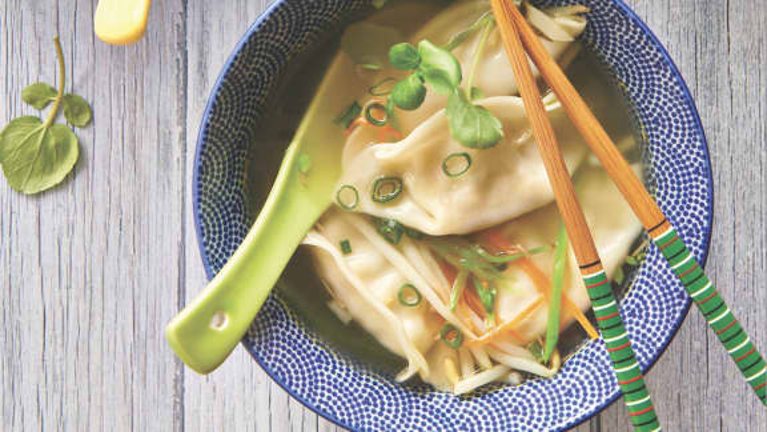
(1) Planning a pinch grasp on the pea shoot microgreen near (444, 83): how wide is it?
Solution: 3.4 centimeters
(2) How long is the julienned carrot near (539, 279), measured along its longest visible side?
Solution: 5.2 centimeters
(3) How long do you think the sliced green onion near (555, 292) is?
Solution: 4.5 centimeters
